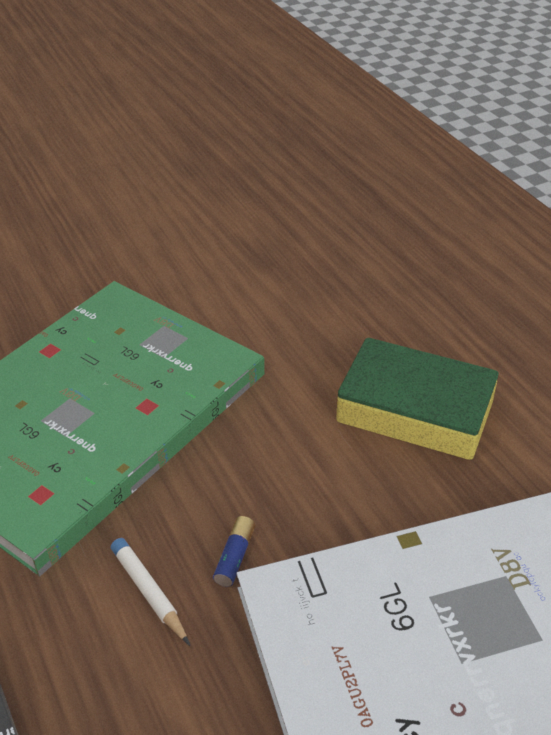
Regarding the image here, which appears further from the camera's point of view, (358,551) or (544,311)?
(544,311)

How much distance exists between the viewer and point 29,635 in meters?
0.596

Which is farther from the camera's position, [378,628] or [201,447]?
[201,447]

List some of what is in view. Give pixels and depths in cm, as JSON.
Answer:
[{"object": "battery", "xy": [234, 551], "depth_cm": 62.6}, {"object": "book", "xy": [103, 413], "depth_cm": 71.4}]

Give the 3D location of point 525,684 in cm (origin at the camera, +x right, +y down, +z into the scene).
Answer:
(14.8, 18.7, 54.9)

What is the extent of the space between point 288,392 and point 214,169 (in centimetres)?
35.7

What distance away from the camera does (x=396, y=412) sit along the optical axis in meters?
0.698

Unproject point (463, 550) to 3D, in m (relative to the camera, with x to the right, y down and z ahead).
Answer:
(0.125, 0.122, 0.620)

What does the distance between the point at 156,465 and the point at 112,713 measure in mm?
191

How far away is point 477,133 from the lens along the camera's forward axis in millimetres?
2850

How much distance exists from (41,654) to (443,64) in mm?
2979

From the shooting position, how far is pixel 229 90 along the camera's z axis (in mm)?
1152

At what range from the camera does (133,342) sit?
77.5 centimetres

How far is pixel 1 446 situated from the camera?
69.0cm

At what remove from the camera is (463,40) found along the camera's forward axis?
334.8 cm

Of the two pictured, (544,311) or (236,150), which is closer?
(544,311)

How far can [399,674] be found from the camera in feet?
1.818

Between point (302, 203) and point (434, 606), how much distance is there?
19.64 inches
